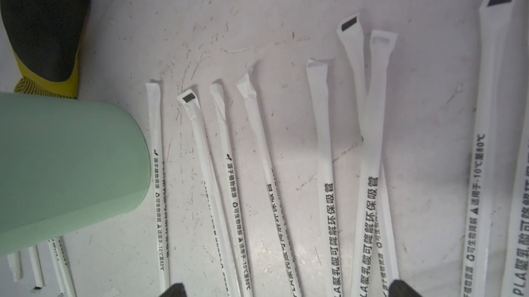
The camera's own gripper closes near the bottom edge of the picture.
* **the mint-green cup distance from viewpoint:** 144 mm
* **gripper lateral delta to the mint-green cup:** Left by 148 mm
